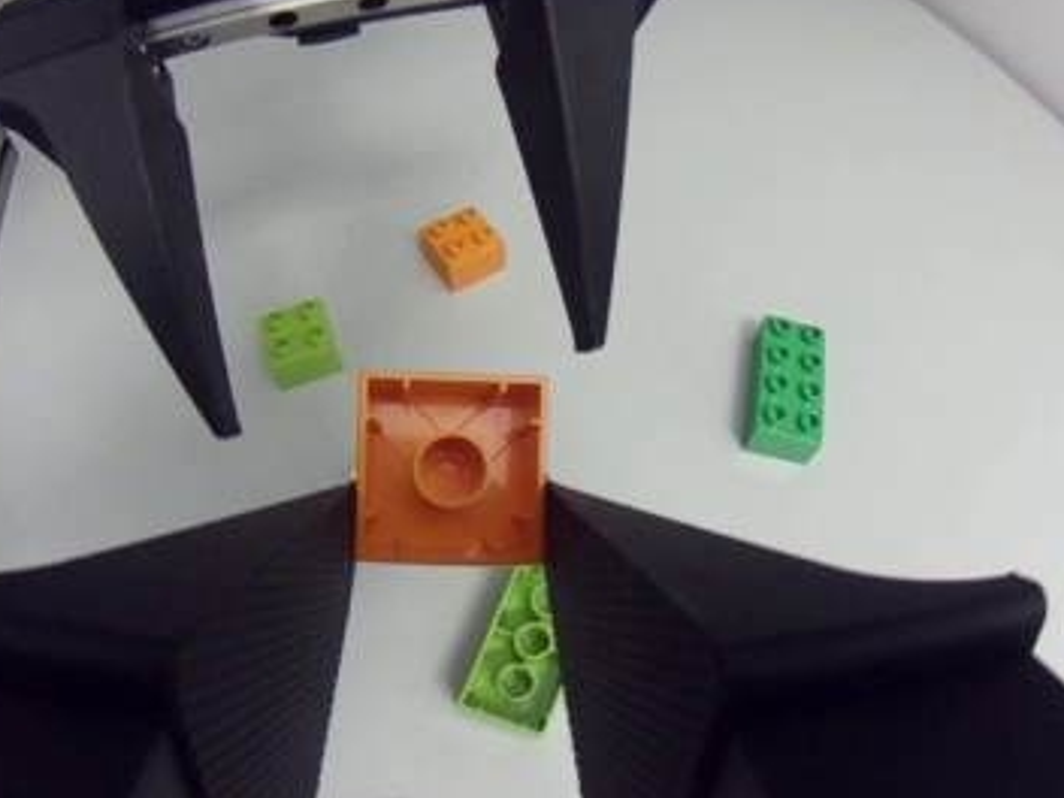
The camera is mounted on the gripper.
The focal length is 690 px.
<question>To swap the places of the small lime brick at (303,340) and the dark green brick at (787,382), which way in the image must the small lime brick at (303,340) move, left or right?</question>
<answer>right</answer>
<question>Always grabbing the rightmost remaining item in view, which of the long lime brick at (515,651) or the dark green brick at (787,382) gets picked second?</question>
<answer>the long lime brick</answer>
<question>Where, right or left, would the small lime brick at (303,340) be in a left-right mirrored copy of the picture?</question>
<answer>right</answer>
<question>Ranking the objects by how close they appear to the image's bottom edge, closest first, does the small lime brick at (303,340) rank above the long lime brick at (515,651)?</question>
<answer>no</answer>
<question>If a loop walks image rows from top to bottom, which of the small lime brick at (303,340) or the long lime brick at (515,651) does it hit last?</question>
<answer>the long lime brick</answer>
